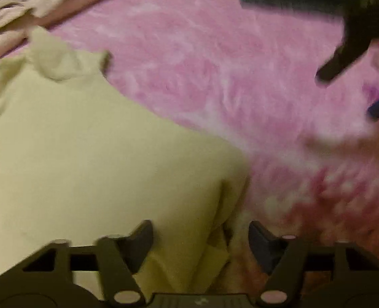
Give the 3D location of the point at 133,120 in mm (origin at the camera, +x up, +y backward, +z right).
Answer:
(40, -297, -68)

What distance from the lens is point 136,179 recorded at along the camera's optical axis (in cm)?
24.2

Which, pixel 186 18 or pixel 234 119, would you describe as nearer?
pixel 234 119

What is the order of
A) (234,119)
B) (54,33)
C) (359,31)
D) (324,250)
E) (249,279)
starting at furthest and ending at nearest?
1. (54,33)
2. (234,119)
3. (249,279)
4. (359,31)
5. (324,250)

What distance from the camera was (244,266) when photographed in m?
0.194

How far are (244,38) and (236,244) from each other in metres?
0.343

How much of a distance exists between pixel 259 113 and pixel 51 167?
259mm

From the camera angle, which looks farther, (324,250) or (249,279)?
(249,279)

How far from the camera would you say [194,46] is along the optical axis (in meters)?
0.385

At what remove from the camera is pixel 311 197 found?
0.733ft

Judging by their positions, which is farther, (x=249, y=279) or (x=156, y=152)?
(x=156, y=152)

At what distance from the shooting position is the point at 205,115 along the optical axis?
0.292 m

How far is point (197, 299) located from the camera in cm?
5.9

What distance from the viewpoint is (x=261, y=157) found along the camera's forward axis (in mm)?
253

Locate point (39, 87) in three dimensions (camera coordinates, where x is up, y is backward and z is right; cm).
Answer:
(11.7, -36.5, -26.1)

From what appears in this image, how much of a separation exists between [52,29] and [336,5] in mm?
641

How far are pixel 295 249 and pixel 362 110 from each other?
0.301m

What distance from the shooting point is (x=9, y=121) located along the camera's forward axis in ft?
1.074

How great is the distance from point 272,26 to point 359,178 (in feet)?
1.116

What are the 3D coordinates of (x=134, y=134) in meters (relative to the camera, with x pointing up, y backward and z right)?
(0.022, -0.281, -0.062)

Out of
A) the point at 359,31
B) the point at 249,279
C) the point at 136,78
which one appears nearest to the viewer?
the point at 359,31

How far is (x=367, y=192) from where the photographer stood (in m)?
0.219

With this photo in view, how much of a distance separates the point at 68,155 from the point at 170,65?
19.5 cm
